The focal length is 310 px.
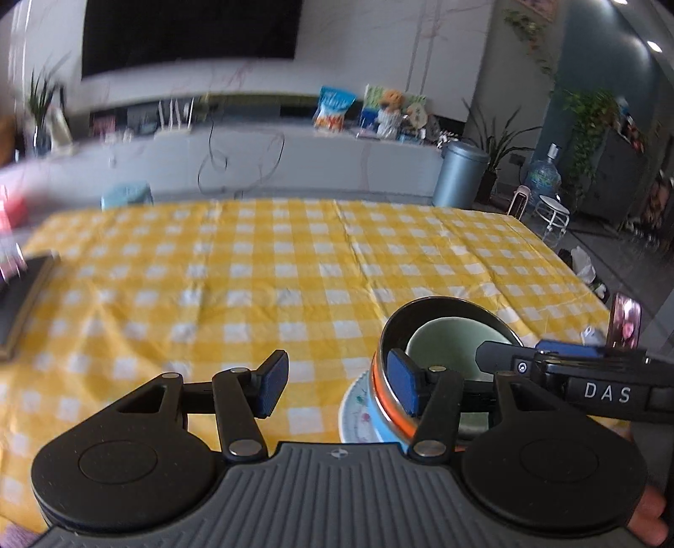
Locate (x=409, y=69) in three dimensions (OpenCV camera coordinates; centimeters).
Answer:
(41.7, -123.7, 149.9)

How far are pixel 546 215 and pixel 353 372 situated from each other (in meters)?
2.24

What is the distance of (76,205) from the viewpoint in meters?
1.23

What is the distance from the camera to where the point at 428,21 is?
1.30m

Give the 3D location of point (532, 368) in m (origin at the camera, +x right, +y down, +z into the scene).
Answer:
(0.093, 0.042, 0.126)

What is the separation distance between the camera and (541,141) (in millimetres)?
1925

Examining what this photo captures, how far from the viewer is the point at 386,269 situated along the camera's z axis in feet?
1.53

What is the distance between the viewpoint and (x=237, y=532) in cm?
3.6

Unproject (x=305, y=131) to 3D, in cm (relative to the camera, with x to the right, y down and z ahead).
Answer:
(-16.9, -76.7, 147.9)

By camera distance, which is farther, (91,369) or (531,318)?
(531,318)

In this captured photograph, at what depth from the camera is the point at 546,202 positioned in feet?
5.91

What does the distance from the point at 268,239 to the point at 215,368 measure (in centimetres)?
24.6

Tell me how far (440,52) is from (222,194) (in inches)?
59.66

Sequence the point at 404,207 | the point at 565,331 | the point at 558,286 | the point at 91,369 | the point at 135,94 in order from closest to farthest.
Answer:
the point at 91,369 < the point at 565,331 < the point at 558,286 < the point at 404,207 < the point at 135,94

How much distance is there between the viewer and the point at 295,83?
1.45m

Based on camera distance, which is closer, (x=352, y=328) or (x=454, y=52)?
(x=352, y=328)

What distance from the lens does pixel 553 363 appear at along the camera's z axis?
4.43 inches

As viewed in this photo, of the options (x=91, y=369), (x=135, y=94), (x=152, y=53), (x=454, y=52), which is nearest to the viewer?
(x=91, y=369)

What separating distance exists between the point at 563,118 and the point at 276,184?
2301mm

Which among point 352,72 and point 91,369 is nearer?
point 91,369

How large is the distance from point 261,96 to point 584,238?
249.7cm

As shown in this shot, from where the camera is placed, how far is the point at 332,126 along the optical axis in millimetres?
1573

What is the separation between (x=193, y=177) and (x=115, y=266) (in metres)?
1.21
